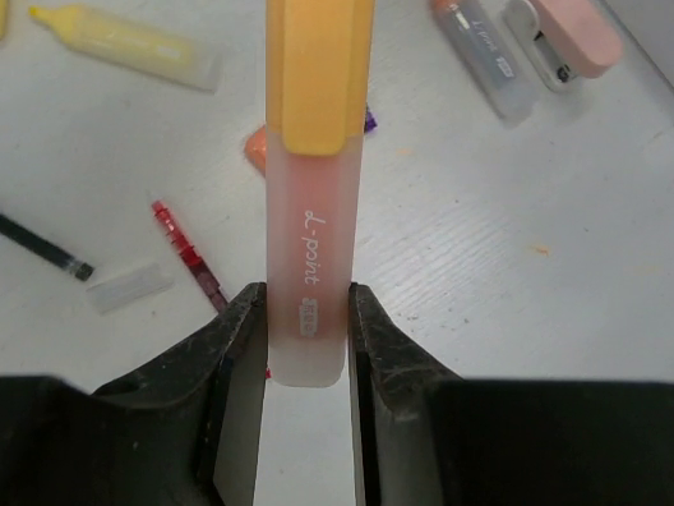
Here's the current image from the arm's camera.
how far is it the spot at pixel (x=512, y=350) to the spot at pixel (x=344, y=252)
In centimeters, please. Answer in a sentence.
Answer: The estimated distance from the spot at pixel (x=344, y=252) to the spot at pixel (x=512, y=350) is 21.6 centimeters.
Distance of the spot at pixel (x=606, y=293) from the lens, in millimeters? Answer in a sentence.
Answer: Relative to the camera, the spot at pixel (x=606, y=293) sits at a depth of 317 millimeters.
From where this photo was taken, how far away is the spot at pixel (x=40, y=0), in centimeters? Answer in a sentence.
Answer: The spot at pixel (x=40, y=0) lies at roughly 26.2 centimeters from the camera.
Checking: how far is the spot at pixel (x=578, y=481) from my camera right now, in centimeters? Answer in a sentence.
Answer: The estimated depth of the spot at pixel (x=578, y=481) from the camera is 3.1 centimeters.
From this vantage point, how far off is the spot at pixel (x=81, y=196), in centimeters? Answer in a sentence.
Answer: The z-distance from the camera to the spot at pixel (x=81, y=196) is 26.9 centimeters.
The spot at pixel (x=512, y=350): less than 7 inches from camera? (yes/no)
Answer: no
